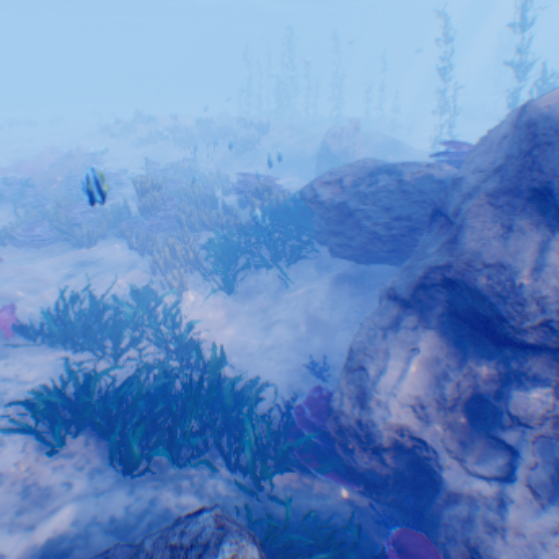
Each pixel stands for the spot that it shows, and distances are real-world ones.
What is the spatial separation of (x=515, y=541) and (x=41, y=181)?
64.4 feet

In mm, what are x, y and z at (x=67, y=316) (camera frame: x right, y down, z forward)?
(-4664, 811, 10921)

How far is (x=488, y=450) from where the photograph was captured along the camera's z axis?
288 inches

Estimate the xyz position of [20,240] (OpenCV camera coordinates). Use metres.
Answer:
(-8.60, -1.29, 16.06)

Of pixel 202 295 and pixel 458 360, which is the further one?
pixel 202 295

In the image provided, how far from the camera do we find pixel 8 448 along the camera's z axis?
7318mm

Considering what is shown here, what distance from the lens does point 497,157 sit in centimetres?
732

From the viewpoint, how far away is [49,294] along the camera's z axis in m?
13.1

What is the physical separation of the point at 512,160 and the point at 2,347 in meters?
9.55

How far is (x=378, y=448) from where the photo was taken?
7.72 meters

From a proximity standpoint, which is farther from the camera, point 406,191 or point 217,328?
point 217,328

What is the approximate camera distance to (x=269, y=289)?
1281 cm

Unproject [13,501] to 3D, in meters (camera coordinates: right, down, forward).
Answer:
(-3.45, 2.85, 6.54)

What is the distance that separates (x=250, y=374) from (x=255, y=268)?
11.3 ft

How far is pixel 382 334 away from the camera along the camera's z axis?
795cm

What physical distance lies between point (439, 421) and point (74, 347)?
7105 millimetres

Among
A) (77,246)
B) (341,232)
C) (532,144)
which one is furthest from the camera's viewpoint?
(77,246)

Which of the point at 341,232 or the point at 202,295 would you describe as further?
the point at 202,295

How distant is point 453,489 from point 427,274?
2.69 metres

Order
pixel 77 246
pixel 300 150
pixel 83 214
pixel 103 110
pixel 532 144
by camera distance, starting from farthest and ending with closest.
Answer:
pixel 103 110, pixel 300 150, pixel 83 214, pixel 77 246, pixel 532 144

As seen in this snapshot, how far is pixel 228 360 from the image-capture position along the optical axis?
36.5 feet

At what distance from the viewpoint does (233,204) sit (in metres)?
18.4

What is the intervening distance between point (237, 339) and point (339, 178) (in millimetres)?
4147
